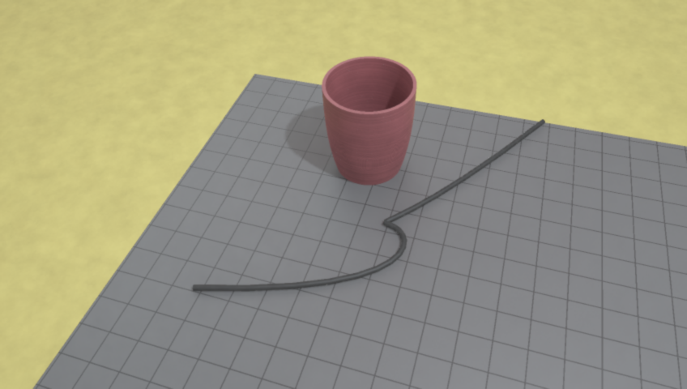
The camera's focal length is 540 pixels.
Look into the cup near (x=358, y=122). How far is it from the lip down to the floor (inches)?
4.0
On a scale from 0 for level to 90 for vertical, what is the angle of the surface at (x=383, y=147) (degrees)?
87
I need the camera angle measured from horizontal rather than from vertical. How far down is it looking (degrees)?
48
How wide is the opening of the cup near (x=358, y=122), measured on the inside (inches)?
3.3
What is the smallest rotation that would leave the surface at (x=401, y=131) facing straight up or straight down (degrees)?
88
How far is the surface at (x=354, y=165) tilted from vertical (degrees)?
8
